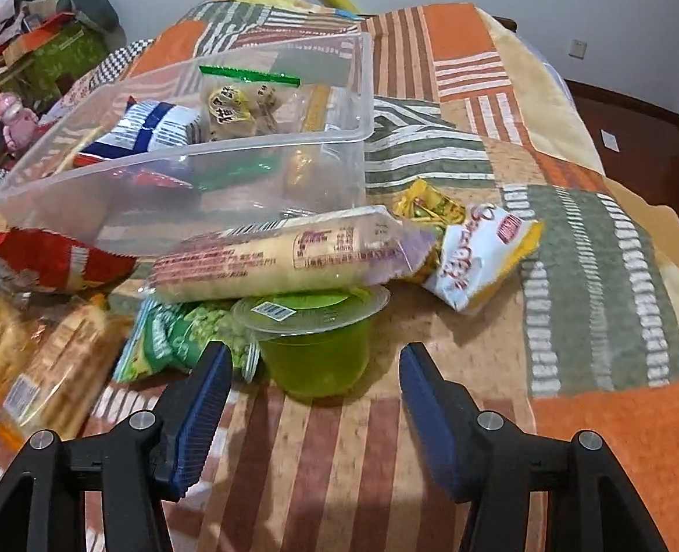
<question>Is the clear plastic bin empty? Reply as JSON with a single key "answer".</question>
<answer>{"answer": "no"}</answer>
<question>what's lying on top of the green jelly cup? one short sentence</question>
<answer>A long, pale wrapped snack is lying on top of the green jelly cup.</answer>
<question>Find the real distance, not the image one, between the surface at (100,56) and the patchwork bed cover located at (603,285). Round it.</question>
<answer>Roughly 197 centimetres in a straight line.</answer>
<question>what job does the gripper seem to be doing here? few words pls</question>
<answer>picking up or sorting packaged snacks</answer>
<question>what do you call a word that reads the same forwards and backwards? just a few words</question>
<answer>a palindrome</answer>
